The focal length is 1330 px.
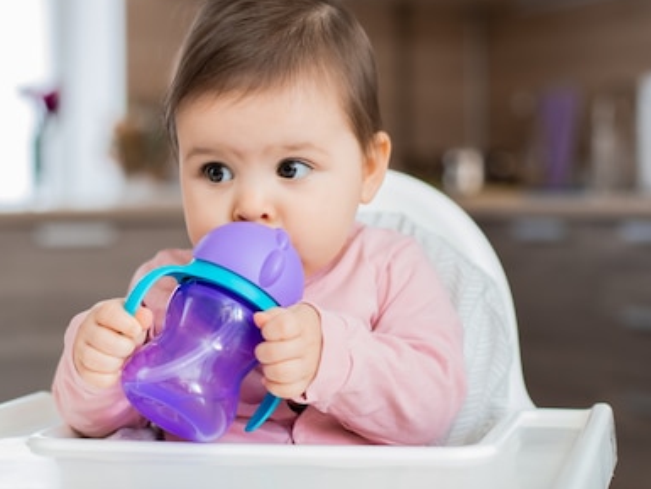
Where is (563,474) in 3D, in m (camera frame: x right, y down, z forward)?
(0.15, 0.14, 0.82)

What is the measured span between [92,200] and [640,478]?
1466 mm

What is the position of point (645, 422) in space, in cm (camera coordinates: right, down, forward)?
(66, 37, 278)

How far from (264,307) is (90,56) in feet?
10.2

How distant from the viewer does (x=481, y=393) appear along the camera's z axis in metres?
1.26

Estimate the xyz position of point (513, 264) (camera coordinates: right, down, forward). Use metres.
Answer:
(0.44, 0.05, 3.12)

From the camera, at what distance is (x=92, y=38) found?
390 centimetres

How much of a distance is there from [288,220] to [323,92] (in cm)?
11

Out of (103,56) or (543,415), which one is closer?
(543,415)

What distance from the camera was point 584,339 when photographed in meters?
2.96

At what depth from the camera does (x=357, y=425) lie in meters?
1.04

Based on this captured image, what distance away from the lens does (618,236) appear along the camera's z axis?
9.36 feet

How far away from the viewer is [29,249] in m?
3.06

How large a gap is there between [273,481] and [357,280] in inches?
14.3

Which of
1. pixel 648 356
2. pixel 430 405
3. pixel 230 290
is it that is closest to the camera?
pixel 230 290

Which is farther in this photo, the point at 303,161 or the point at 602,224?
the point at 602,224

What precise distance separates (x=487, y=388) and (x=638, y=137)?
7.88 ft

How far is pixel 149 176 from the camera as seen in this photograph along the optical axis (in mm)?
3550

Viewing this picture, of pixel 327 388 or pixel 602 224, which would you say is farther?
pixel 602 224

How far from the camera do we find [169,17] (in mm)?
3776

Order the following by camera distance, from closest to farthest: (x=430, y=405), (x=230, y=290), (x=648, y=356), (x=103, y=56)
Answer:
(x=230, y=290) < (x=430, y=405) < (x=648, y=356) < (x=103, y=56)

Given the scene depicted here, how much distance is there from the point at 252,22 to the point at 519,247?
6.85 ft

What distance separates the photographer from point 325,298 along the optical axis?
1.16 metres
